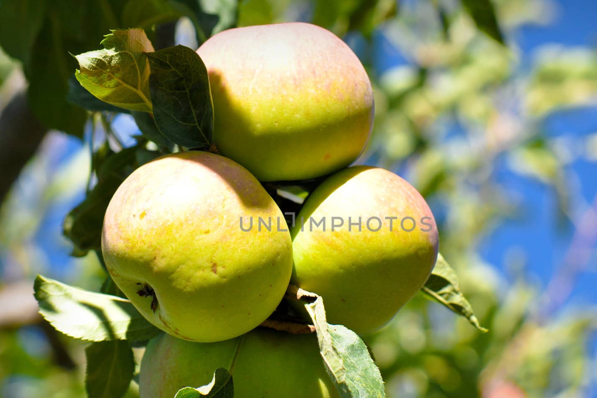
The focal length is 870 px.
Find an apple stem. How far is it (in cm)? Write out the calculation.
Location: (288, 327)
Endpoints: (261, 324), (315, 330)
Apparent span = sqrt((315 - 261)**2 + (330 - 324)**2) = 54 px
Actual span ~ 2.2 cm
Distance = focal length * actual span / apparent span = 870 * 2.2 / 54 = 35.4 cm
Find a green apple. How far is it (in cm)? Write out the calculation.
Location: (197, 246)
Endpoints: (130, 175), (264, 318)
Apparent span = sqrt((264 - 130)**2 + (318 - 175)**2) = 196 px
Actual span ~ 7.1 cm
Distance = focal length * actual span / apparent span = 870 * 7.1 / 196 = 31.5 cm
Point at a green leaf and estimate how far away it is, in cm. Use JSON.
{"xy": [348, 369], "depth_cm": 31.1}
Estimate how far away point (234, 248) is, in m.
0.311
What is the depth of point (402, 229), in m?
0.340
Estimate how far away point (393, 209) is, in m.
0.342
